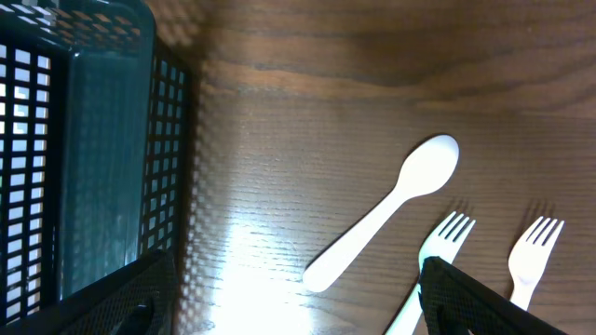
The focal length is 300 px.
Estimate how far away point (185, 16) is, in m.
0.23
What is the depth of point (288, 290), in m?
0.25
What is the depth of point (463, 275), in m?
0.08
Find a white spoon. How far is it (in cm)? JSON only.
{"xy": [429, 164], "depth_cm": 22.7}
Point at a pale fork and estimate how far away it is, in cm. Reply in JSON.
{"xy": [531, 252], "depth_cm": 22.7}
